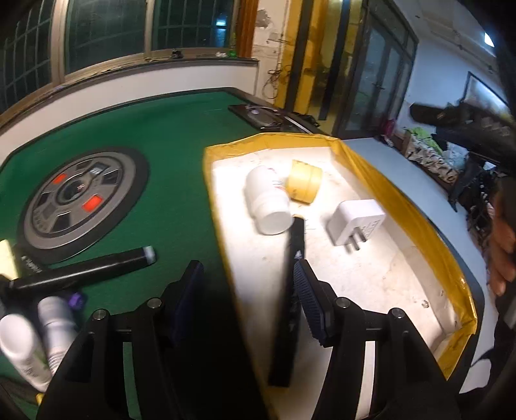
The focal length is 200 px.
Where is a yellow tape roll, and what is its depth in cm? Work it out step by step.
Pixel: (305, 186)
Opposite edges: (286, 177), (319, 189)
Size in pixels = √((319 - 286)² + (189 - 177)²) = 35 px
True size ≈ 3.4 cm
Distance from the camera = focal length × true size / size in pixels = 200 × 3.4 / 35 = 19.4 cm
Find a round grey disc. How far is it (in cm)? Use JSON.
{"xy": [77, 204], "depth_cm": 17.4}
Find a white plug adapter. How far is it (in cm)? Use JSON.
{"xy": [356, 223], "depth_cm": 15.2}
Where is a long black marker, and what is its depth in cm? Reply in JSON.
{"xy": [290, 300], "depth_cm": 12.4}
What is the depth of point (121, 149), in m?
0.268
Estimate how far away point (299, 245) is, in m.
0.155
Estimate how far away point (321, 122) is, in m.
1.448
